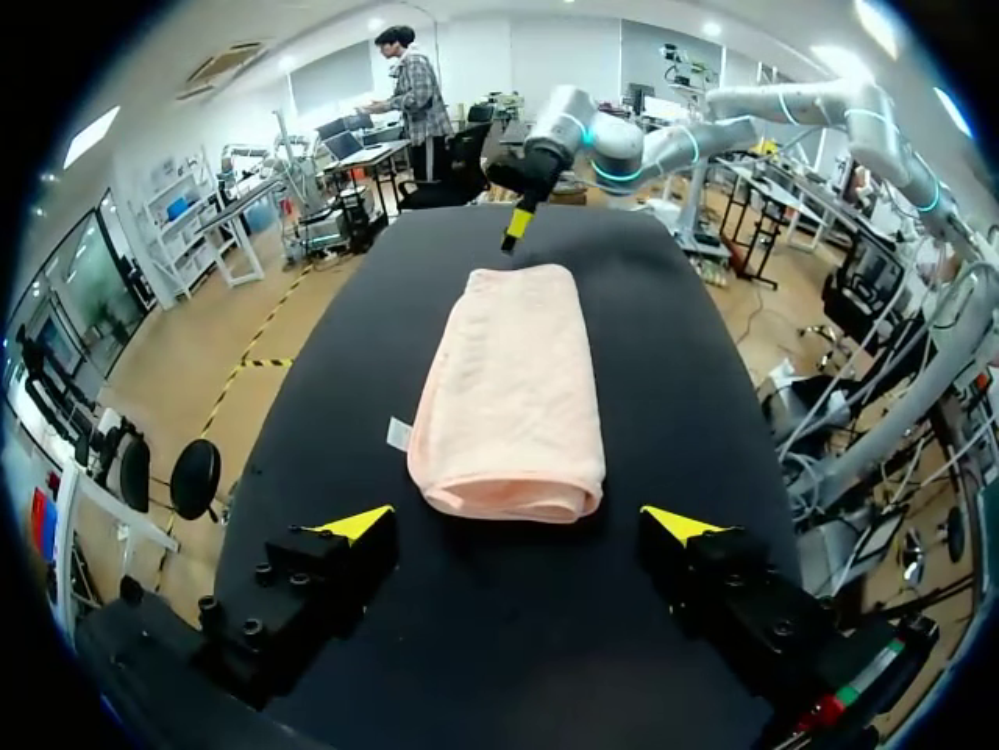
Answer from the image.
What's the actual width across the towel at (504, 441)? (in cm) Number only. 18.7
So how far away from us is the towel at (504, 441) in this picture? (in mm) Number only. 291
